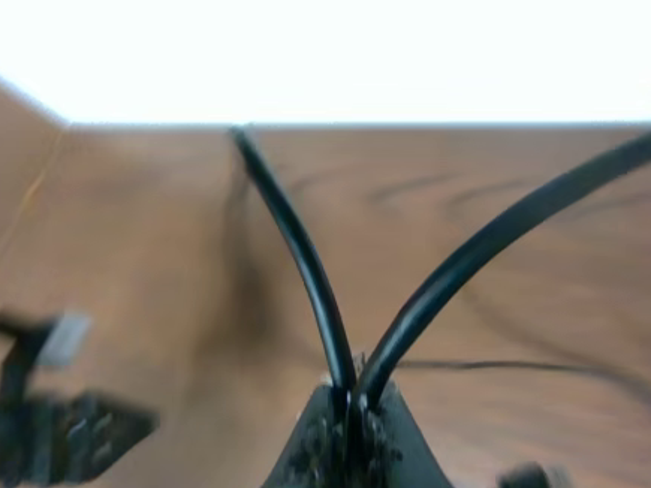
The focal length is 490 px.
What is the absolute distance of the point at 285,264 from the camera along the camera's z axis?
566mm

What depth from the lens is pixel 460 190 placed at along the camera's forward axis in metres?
0.488

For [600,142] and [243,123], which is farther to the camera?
[243,123]

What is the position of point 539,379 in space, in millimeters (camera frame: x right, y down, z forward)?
(176, 111, 389)

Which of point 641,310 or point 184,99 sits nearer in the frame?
point 641,310

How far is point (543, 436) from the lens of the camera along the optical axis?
14.65 inches

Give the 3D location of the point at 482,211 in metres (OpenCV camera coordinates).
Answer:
(0.154, -0.031, 0.467)

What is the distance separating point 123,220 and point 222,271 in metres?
0.241

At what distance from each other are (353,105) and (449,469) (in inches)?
16.15

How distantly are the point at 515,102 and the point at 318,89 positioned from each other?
0.764ft

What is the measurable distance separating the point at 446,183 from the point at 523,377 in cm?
20.6

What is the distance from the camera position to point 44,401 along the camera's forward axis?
35.7cm

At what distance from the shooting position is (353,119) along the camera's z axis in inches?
23.43

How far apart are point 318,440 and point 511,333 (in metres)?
0.384

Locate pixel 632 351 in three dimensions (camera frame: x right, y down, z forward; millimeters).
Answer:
(238, 83, 363)

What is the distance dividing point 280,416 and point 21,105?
2.519 feet

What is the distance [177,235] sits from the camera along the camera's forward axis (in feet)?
2.225

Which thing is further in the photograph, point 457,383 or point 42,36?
point 42,36

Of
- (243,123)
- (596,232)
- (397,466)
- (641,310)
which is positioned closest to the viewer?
(397,466)

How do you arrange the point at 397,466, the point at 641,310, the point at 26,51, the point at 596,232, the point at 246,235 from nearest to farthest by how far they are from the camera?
the point at 397,466, the point at 641,310, the point at 596,232, the point at 246,235, the point at 26,51

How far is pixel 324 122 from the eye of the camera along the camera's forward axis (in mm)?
620

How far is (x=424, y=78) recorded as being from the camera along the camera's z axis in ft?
1.634

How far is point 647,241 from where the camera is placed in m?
0.385
